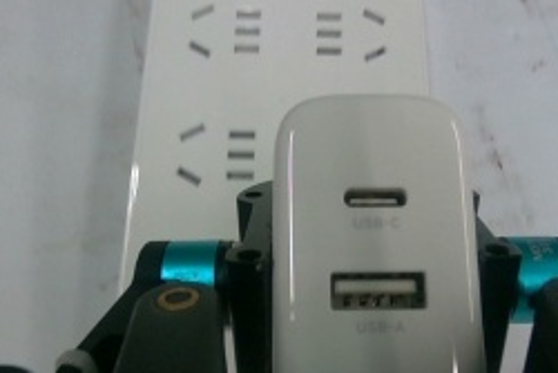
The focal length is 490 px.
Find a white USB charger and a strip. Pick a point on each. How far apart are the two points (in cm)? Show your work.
White USB charger: pixel (378, 271), depth ~ 8.1 cm
Strip: pixel (289, 48), depth ~ 14.9 cm
Difference in the image plane ~ 6.8 cm
Depth difference = 14.9 - 8.1 = 6.8 cm
Distance = sqrt(difference in the image plane**2 + depth difference**2) = sqrt(6.8**2 + 6.8**2) = 9.6 cm
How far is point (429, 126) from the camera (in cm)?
8.9
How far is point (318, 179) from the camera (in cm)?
8.5
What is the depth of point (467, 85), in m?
0.18
